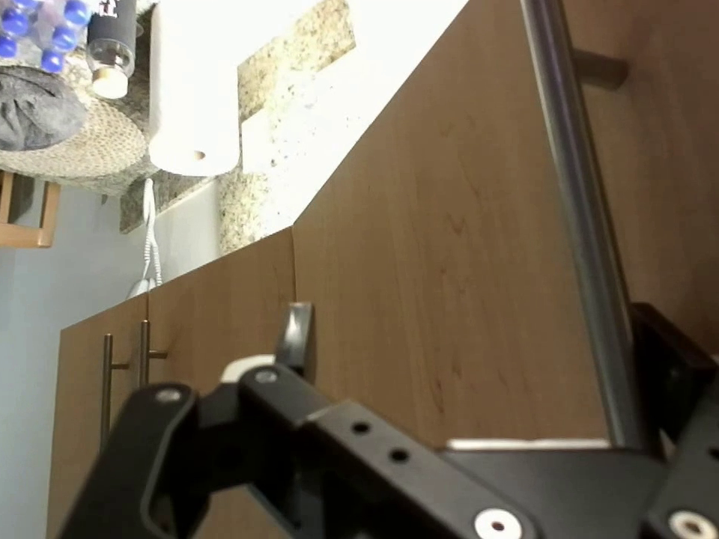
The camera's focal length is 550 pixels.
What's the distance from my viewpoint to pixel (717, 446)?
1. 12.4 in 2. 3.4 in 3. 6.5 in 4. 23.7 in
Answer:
2
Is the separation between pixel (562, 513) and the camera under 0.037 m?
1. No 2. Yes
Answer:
1
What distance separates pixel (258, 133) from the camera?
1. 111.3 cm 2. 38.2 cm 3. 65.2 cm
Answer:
1
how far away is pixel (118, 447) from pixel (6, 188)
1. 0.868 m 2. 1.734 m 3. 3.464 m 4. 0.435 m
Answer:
2
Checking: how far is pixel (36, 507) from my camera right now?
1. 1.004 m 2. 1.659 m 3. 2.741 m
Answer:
2
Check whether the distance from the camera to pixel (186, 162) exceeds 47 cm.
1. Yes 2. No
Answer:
1
